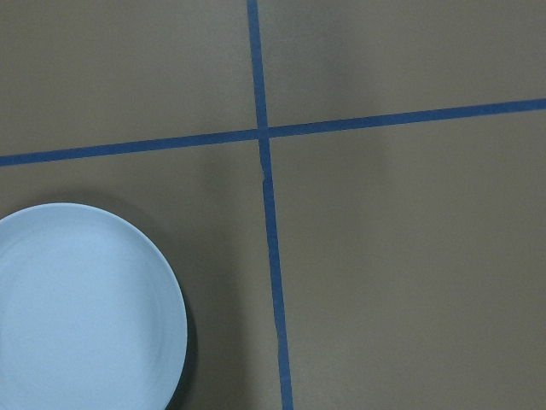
The vector from the surface at (477,103) to the surface at (2,195) has a length of 468 mm.
Between the surface at (122,184) and the surface at (438,380), the distance is 348 mm.
Seen from the camera, the surface at (477,103) lies at a depth of 370 mm.
The surface at (122,184) has a depth from the camera of 383 mm.
Taking depth into account, the surface at (55,151) and the surface at (194,97) are 146 mm apart.
The camera's distance to the surface at (194,97) comes out to 382 mm.
